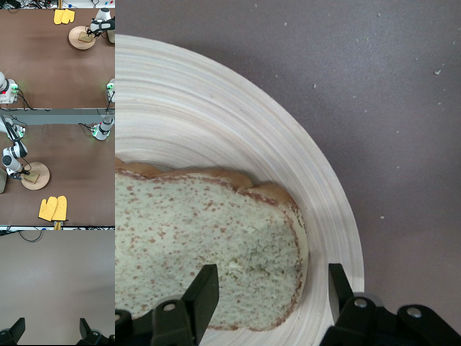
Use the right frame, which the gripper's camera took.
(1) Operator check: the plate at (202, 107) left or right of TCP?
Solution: Left.
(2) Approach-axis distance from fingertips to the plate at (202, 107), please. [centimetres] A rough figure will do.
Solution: 1 cm.
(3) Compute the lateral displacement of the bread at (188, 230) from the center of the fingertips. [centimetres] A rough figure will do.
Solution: 5 cm to the left.
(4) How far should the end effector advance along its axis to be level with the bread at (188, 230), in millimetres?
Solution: 14 mm.
